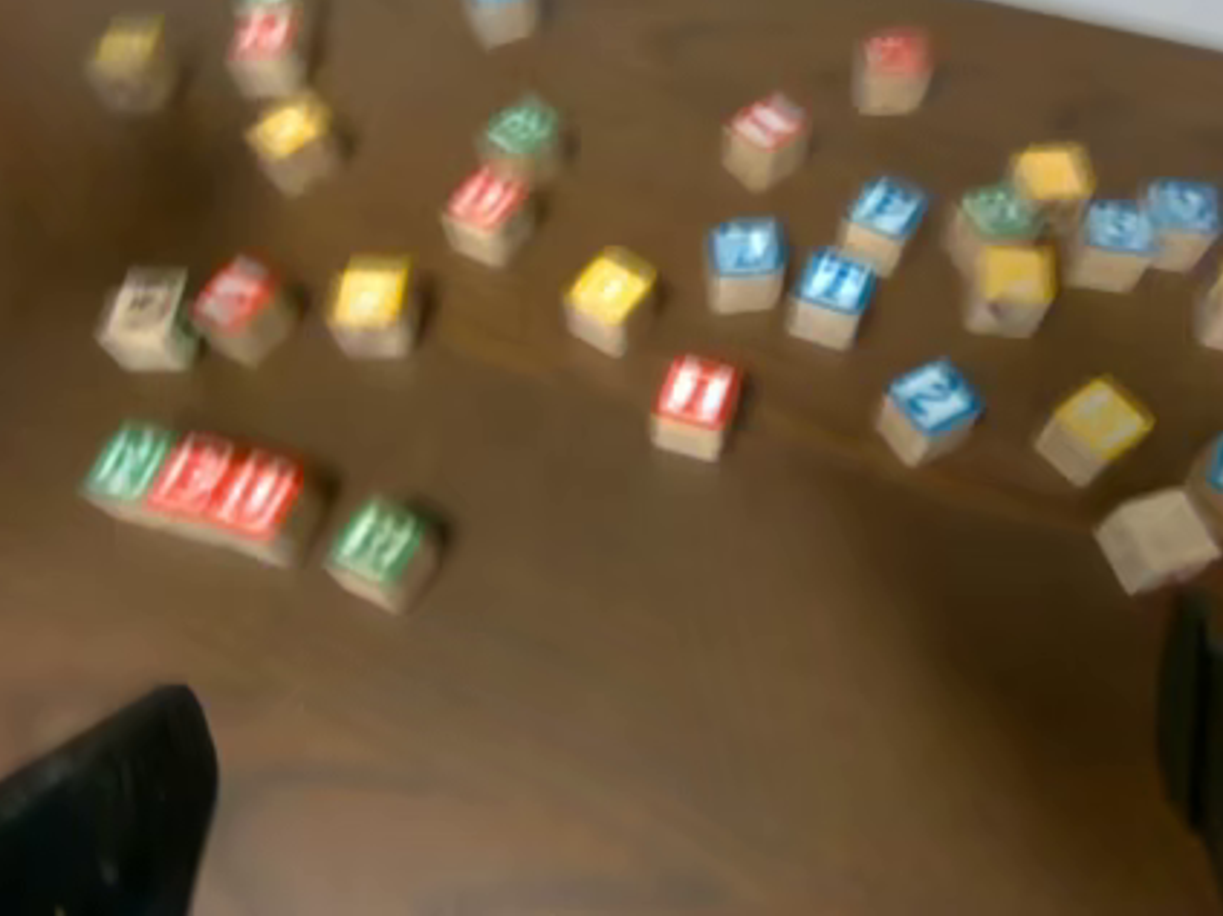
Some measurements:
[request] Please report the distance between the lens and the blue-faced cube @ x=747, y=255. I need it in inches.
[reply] 17.8
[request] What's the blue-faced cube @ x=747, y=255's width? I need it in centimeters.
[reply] 3.6
